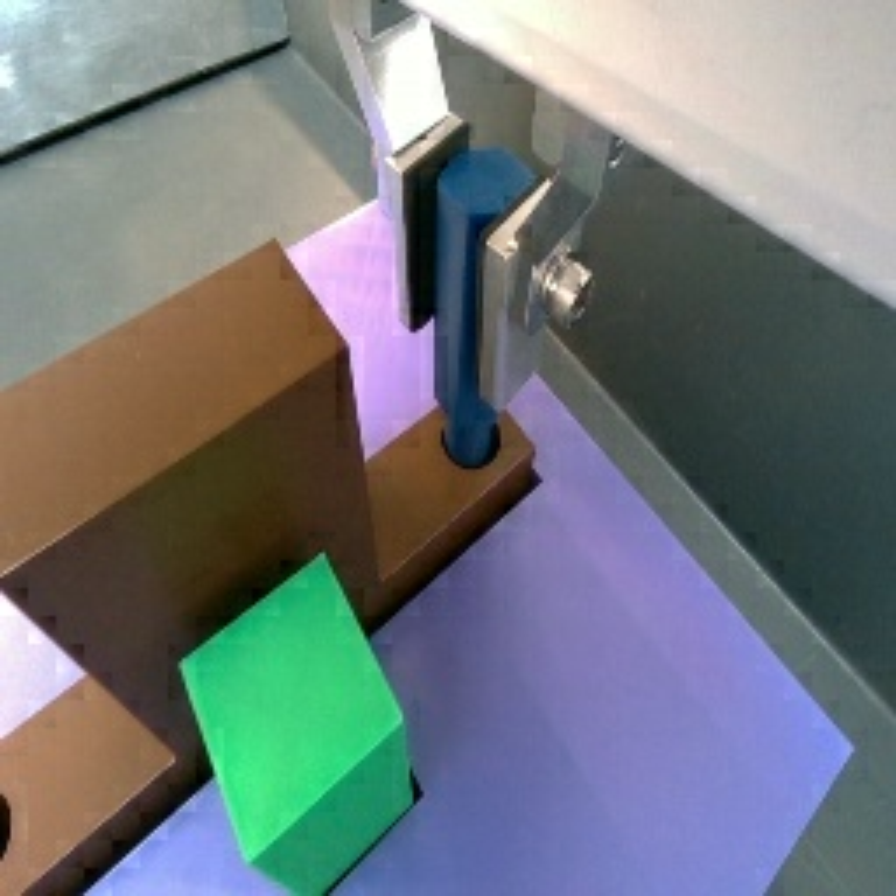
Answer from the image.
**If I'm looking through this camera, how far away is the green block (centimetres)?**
9.5

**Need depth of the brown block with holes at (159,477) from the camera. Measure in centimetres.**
8.3

